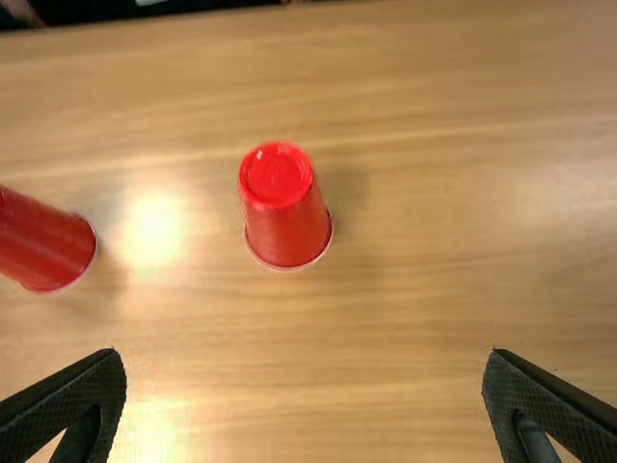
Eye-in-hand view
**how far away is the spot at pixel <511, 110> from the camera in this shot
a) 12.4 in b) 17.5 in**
b

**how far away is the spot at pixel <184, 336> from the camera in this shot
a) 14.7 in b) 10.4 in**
a

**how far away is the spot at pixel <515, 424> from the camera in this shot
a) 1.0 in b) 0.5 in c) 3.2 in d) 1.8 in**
c

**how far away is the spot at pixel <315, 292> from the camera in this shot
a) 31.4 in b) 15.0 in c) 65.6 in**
b

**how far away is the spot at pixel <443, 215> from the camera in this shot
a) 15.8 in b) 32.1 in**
a

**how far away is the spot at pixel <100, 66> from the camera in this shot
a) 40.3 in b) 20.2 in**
b

